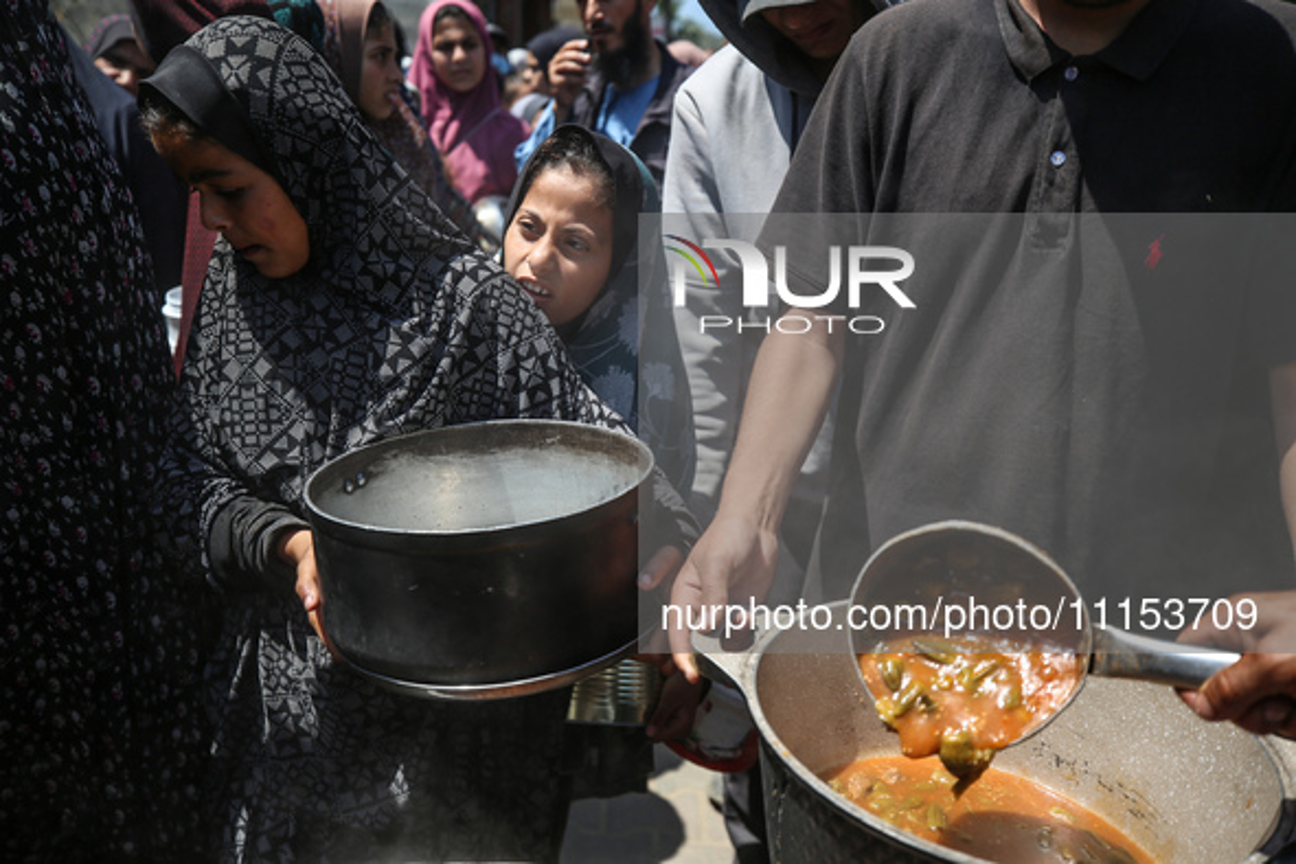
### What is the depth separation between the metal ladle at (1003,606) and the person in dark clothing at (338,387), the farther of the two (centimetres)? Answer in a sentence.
Subtracting the depth of the metal ladle at (1003,606) from that of the person in dark clothing at (338,387) gives 27.6 centimeters.

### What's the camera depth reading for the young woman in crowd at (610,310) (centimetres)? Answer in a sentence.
The camera is separated from the young woman in crowd at (610,310) by 146.1 centimeters.

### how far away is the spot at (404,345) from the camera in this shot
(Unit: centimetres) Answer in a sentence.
The spot at (404,345) lies at roughly 115.9 centimeters from the camera.

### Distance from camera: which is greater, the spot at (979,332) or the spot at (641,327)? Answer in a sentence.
From the camera's viewpoint, the farther of the spot at (979,332) and the spot at (641,327) is the spot at (641,327).

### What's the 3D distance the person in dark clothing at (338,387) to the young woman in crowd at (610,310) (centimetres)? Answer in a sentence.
The person in dark clothing at (338,387) and the young woman in crowd at (610,310) sit about 38.6 centimeters from each other.

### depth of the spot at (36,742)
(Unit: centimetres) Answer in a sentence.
The spot at (36,742) has a depth from the camera of 112.2 centimeters.

